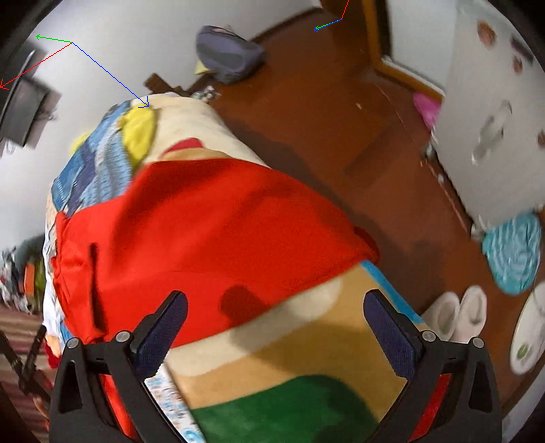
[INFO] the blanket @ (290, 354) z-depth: 12.0 cm
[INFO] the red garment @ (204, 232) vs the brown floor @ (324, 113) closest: The red garment
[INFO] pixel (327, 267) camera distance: 15.2 cm
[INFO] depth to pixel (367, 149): 67.5 cm
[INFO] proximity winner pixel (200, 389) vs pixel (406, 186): Pixel (200, 389)
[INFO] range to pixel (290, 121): 83.3 cm
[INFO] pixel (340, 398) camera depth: 9.4 cm
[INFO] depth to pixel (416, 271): 53.3 cm
